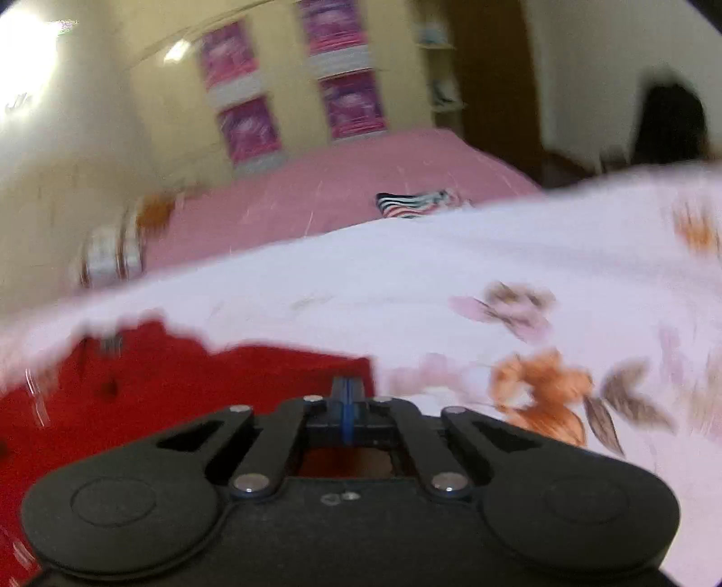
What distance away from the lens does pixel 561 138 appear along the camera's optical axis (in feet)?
7.723

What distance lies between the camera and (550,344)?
15.6cm

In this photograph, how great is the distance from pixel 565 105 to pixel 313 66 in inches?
81.41

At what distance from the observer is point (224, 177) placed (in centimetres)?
222.4

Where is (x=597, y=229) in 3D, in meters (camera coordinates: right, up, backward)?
(0.199, 0.067, -0.220)

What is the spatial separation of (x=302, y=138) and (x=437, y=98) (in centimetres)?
111.5

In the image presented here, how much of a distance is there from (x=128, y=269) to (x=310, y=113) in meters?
1.581

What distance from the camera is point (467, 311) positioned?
19.0cm

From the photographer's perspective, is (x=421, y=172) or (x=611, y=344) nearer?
(x=611, y=344)

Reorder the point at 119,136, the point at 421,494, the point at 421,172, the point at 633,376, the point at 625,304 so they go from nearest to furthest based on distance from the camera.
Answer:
the point at 421,494, the point at 633,376, the point at 625,304, the point at 421,172, the point at 119,136

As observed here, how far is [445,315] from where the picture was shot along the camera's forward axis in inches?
7.57

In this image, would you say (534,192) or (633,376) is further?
(534,192)

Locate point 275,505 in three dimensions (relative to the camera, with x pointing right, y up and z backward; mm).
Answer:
(-15, -36, -54)

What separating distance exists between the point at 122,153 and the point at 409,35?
201.1cm

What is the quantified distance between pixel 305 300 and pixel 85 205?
5.994 ft

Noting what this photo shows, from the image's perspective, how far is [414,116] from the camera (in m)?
2.049

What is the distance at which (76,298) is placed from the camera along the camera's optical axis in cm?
110.4

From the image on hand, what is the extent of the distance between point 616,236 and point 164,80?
8.623 ft

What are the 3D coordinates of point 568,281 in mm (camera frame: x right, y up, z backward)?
(138, 20, -188)

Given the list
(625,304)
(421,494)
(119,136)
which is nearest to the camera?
(421,494)

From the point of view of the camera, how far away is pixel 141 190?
1.810m

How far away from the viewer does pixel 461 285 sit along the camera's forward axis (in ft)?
0.685

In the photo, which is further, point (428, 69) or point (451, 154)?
point (428, 69)
